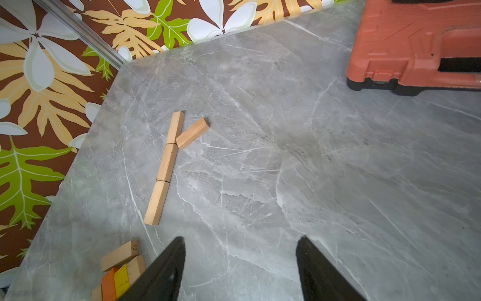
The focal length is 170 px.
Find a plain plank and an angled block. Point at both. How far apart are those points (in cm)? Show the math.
Plain plank: at (199, 128), depth ≈ 35.0 cm
Angled block: at (161, 188), depth ≈ 32.8 cm
Gap across the image ≈ 13.2 cm
Depth gap = 35.0 - 32.8 = 2.2 cm
Distance = √(gap across the image² + depth gap²) = √(13.2² + 2.2²) = 13.4 cm
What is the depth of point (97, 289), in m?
0.304
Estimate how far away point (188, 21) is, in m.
0.488
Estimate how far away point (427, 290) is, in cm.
16.7
